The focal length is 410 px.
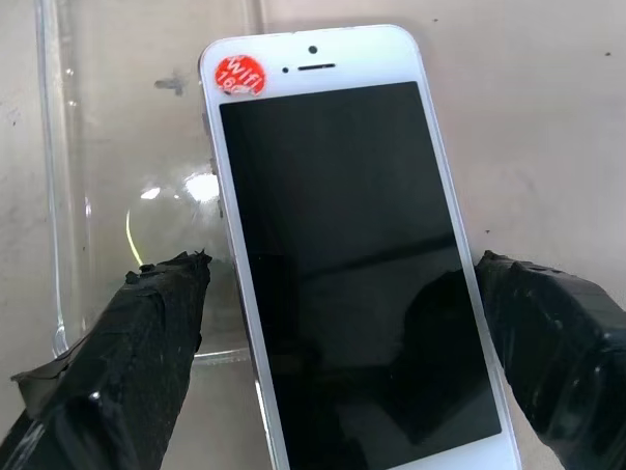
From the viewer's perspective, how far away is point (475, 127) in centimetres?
11.5

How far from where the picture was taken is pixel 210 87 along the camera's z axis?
0.095 m

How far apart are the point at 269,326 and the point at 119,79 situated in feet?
0.255

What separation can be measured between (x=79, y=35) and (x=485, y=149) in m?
0.116

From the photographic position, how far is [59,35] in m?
0.109

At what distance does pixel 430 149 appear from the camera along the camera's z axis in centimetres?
10.5

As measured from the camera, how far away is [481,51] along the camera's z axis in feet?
0.384

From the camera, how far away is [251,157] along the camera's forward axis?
0.095 meters

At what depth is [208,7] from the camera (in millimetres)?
112

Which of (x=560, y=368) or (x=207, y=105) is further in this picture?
(x=207, y=105)

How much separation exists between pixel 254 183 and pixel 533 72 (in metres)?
0.086

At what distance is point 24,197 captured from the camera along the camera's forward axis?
103 millimetres

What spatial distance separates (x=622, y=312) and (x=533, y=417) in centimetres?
2.5

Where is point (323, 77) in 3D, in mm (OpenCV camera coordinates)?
(3, -39, 101)

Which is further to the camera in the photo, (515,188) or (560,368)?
(515,188)

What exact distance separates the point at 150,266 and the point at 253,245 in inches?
0.97

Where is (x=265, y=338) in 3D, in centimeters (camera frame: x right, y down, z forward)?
(-1.0, 2.2, 8.8)

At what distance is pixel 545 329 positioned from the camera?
7.2 cm

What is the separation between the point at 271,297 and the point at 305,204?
0.023m

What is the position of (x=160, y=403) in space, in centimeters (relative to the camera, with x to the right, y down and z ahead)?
(-2.6, 2.9, 6.9)

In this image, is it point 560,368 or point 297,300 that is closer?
point 560,368
